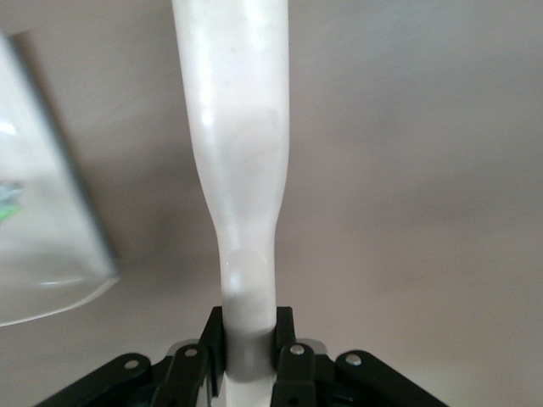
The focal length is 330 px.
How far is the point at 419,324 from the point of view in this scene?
1.209ft

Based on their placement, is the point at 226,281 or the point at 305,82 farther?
the point at 305,82

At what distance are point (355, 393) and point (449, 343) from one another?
0.34 meters

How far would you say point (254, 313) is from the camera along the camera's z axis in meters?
0.15

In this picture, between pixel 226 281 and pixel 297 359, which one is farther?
pixel 226 281

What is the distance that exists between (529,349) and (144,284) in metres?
0.45

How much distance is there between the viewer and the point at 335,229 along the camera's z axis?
1.066ft

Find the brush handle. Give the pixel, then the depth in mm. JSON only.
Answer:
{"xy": [241, 170], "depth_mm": 136}

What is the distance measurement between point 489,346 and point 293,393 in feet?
1.31

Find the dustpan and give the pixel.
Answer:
(42,253)

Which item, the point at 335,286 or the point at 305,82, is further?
the point at 335,286

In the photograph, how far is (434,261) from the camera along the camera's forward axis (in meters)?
0.34

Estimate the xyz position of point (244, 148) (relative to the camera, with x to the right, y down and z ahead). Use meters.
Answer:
(-0.012, -0.023, 0.134)

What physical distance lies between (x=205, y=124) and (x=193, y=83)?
0.02 metres

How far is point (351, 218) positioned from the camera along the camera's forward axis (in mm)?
321

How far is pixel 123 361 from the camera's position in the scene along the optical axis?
0.11 m

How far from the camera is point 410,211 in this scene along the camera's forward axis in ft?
1.06

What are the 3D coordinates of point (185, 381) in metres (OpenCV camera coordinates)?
(-0.026, 0.051, 0.095)

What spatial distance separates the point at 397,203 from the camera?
318 mm
